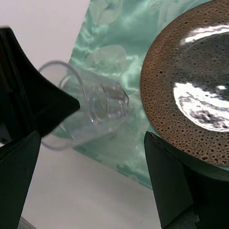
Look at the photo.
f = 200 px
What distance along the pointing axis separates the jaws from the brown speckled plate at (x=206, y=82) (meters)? Around 0.147 meters forward.
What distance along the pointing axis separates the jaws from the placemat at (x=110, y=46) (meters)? Around 0.249 meters forward.
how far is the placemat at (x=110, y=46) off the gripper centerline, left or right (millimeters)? Close to 24 millimeters to the right.
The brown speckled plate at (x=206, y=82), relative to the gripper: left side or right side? Looks like right.
